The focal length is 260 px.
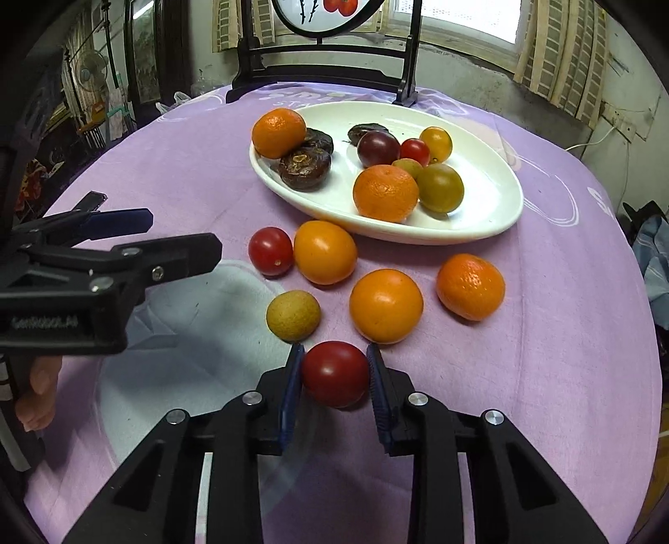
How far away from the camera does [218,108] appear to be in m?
0.359

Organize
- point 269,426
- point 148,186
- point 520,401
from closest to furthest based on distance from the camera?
point 269,426
point 520,401
point 148,186

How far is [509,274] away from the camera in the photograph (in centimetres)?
16.0

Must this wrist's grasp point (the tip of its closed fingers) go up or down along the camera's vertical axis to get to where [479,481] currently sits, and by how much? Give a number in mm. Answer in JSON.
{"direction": "down", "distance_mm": 22}

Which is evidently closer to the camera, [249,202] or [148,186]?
[249,202]

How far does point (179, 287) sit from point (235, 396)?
85 millimetres

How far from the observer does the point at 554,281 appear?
0.508 ft

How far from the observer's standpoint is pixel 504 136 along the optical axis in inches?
11.75

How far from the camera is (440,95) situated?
1.309 feet

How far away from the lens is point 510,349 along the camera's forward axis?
0.130 metres

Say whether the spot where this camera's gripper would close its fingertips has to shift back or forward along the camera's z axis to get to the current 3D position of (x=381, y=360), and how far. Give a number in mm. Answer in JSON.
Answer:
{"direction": "back", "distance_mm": 26}

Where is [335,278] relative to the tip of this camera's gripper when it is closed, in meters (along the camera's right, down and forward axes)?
(-0.001, -0.040, 0.015)

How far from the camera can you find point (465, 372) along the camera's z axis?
12.5cm

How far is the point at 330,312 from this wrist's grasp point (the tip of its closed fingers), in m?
0.027

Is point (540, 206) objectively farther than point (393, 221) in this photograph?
Yes

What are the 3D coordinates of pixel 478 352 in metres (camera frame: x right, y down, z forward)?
(0.083, 0.039, 0.131)

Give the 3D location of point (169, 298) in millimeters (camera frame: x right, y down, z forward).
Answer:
(-111, 9, 146)

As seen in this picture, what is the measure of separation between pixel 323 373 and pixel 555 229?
0.862ft

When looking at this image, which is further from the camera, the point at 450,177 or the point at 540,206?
the point at 540,206

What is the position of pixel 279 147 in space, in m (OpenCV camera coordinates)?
(-0.044, -0.107, 0.177)

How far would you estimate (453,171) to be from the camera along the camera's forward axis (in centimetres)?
16.5

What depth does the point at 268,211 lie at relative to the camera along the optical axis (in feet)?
0.622

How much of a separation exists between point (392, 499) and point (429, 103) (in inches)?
21.56

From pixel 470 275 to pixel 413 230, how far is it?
0.040 metres

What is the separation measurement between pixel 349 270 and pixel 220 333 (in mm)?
82

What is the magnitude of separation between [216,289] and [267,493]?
122 mm

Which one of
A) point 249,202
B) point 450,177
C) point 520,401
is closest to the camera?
point 520,401
